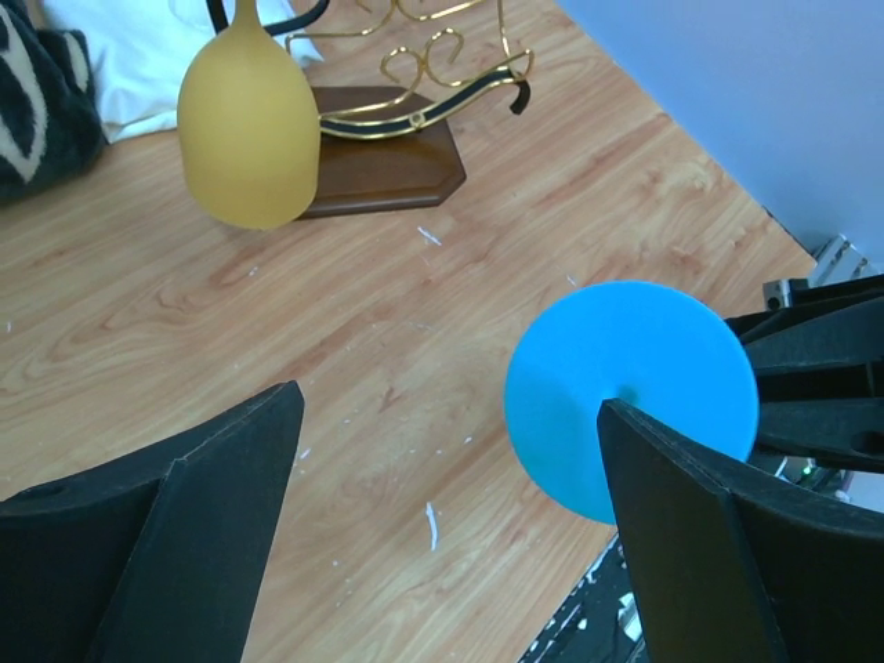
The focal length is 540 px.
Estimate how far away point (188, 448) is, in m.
0.096
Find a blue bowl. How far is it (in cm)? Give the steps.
Location: (637, 341)
Edges: (514, 445), (737, 339)
Size in pixels = √((737 - 514)² + (445 - 339)²) = 247 px
Physical size ≈ 7.4 cm
Distance = focal length · physical size / size in pixels = 540 · 7.4 / 247 = 16.2 cm
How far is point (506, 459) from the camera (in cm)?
43.2
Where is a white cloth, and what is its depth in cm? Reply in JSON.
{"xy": [145, 42], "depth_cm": 45.9}
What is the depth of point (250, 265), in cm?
43.1
